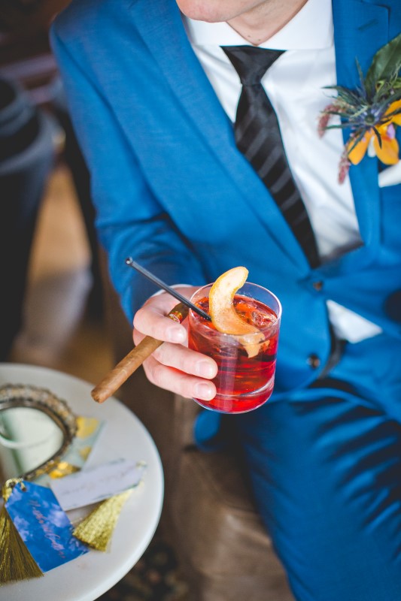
Q1. How much distance separates the camera from the cigar at column 132, row 360? [m] Digits only.
A1. 0.856

Q2. The spot at column 182, row 160 or the orange peel garnish at column 229, row 311: which one is nearer the camera?
A2. orange peel garnish at column 229, row 311

Q3. Estimate how far the orange peel garnish at column 229, row 311 lies from the cigar at column 132, row 360 in the physical scene. [m] Digits only.
A3. 0.106

Q4. How far into the scene is the blue place card at column 43, row 526, counting from the camera? [m] Digits only.
A4. 0.965

Q5. How far is the spot at column 140, row 476 from where the picture was taken? [m] Digits only.
A5. 1.040

Q6. Camera distance of the spot at column 203, row 320? [m] Digits only.
A6. 0.892

Q7. please estimate depth for the spot at column 246, row 510
[m] Digits only.
A7. 1.154

